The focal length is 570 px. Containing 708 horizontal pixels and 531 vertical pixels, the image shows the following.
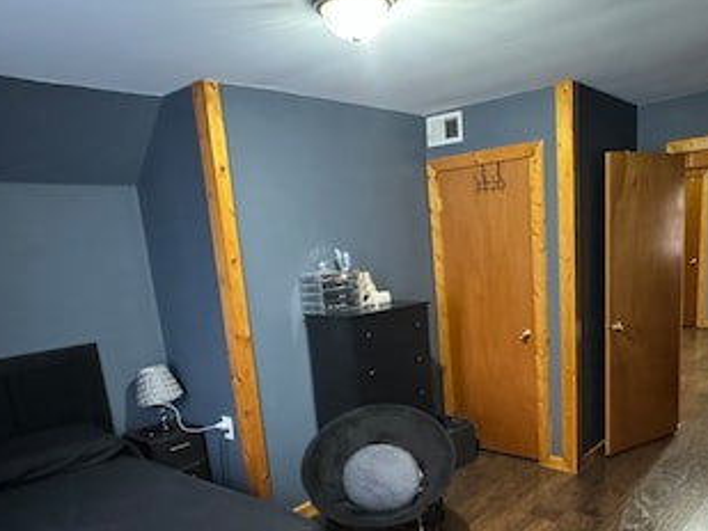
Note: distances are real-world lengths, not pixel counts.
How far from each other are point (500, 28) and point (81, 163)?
2165 millimetres

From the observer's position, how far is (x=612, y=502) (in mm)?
2830

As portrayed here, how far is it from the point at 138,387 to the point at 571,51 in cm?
285

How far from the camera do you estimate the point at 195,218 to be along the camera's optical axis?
3085 millimetres

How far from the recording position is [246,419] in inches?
117

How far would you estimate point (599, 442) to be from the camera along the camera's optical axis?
3.56 meters

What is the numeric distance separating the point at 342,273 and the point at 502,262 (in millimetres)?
1086

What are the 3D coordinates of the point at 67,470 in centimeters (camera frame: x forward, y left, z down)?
(272, 134, 100)

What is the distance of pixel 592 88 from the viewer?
11.2 feet

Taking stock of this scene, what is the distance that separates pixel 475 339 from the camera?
388cm

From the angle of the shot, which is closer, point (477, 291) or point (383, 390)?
point (383, 390)

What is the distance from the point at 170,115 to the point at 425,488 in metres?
2.24

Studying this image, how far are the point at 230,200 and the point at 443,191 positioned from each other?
1.63 meters

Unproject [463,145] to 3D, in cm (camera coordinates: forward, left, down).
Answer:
(385, -74, -74)

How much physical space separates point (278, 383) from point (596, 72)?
92.9 inches

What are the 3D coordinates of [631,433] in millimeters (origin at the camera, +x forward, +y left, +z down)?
(3532, -1879, 1145)

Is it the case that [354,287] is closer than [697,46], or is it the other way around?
[697,46]

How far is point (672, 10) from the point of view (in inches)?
88.1

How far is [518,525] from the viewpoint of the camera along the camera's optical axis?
269 centimetres

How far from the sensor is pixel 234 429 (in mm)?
3014
